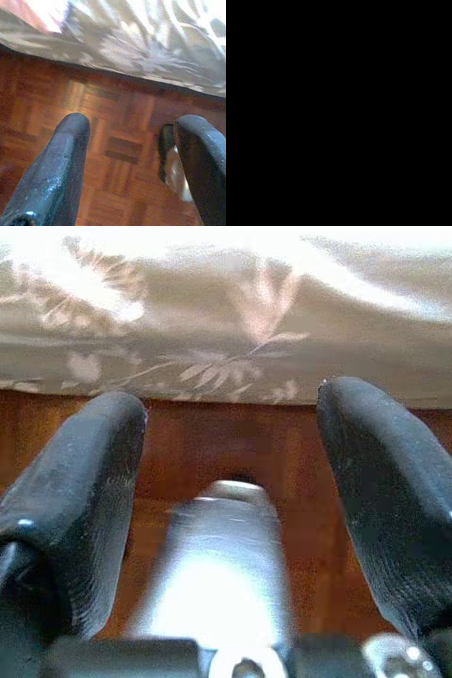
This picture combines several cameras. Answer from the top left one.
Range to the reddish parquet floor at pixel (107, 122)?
26.6 inches, roughly.
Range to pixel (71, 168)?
2.5 inches, roughly.
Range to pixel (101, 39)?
13.2 inches, roughly.
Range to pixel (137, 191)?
27.0 inches, roughly.
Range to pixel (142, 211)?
27.1 inches, roughly.
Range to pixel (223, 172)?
2.4 inches, roughly.
